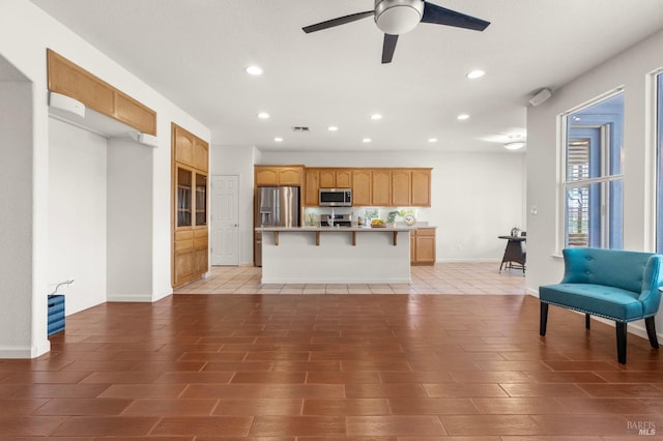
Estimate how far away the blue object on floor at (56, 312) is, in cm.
316.6
